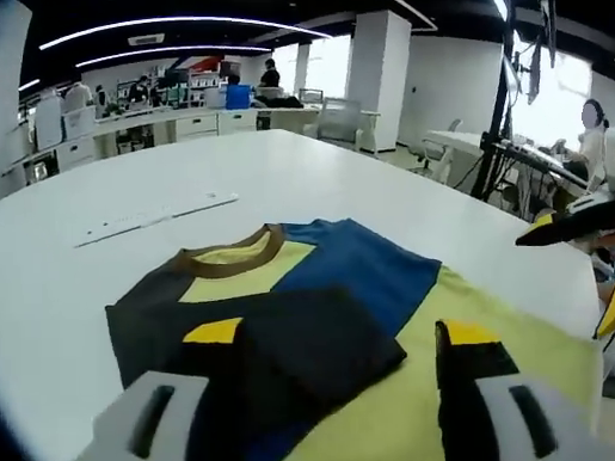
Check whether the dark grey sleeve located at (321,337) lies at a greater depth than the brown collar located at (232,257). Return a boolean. false
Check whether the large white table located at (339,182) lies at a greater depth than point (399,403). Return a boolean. true
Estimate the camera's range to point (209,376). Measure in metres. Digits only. 0.072
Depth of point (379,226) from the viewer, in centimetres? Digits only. 35.2
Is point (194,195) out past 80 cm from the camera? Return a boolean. false
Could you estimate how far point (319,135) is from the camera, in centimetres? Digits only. 261.0
